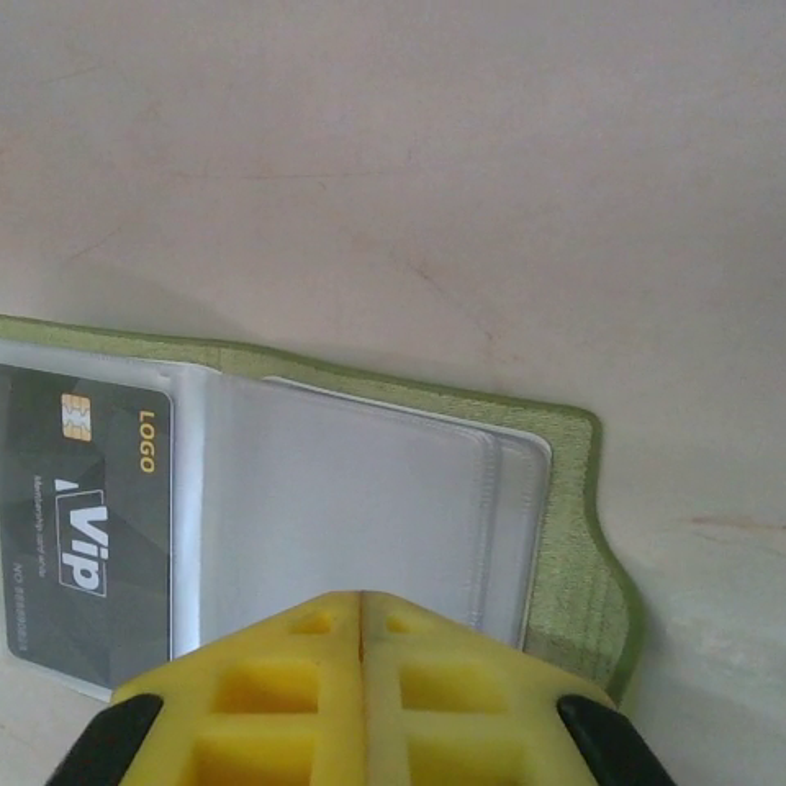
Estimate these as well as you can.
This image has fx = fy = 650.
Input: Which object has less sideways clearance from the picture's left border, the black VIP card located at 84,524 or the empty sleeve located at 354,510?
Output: The black VIP card.
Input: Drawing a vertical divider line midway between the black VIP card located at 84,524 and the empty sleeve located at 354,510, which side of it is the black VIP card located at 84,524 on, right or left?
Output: Left.
